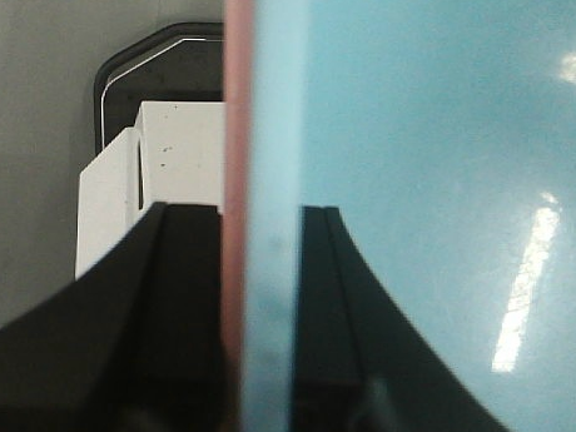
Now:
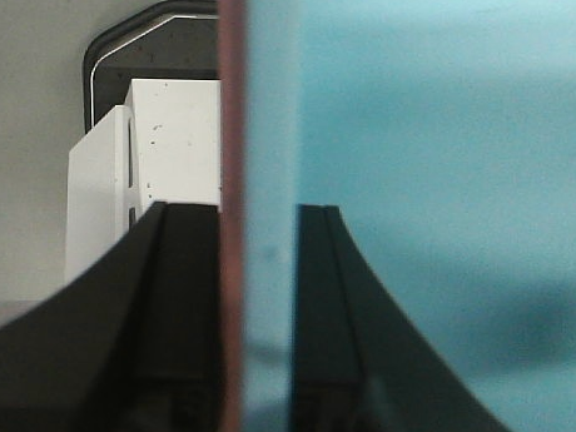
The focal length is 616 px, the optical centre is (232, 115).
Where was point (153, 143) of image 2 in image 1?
[163, 165]
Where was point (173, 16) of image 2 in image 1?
[183, 39]
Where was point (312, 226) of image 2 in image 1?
on the gripper
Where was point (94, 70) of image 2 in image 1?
[104, 93]
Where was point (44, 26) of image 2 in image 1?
[55, 51]
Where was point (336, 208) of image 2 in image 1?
on the gripper
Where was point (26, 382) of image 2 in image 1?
on the gripper
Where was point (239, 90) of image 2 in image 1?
moved
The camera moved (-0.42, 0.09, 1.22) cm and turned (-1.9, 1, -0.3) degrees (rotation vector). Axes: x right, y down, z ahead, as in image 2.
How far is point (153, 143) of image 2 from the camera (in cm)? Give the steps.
In image 1: (163, 165)
Lens distortion: small
With the camera's turn undone = (163, 165) rotated by (1.9, -1, 0.3) degrees = (152, 144)
Disparity in x = 152 - 153 = -1 px, too small to triangulate
Depth by eye: about 82.7 cm
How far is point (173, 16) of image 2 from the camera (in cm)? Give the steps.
In image 1: (183, 39)
Lens distortion: small
With the camera's turn undone = (183, 39) rotated by (1.9, -1, 0.3) degrees = (172, 18)
Disparity in y = 18 - 16 = 2 px, too small to triangulate
Depth by eye: about 97.0 cm
